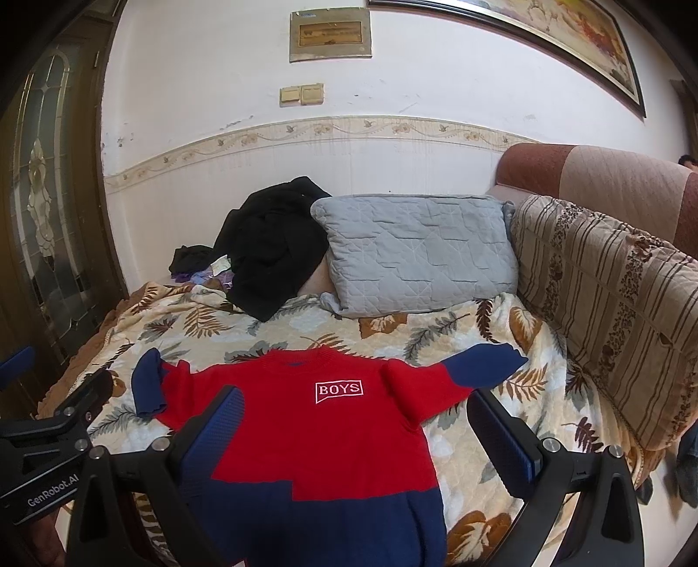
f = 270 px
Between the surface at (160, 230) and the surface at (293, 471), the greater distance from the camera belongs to the surface at (160, 230).
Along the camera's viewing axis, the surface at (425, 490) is 28.5 cm out.
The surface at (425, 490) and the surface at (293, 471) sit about 18.1 cm from each other.
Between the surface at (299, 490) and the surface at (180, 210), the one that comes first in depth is the surface at (299, 490).
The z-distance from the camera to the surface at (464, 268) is 68.3 cm.
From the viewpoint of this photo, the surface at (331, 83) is 75.7 cm away.
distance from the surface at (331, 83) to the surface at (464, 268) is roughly 84.8 cm
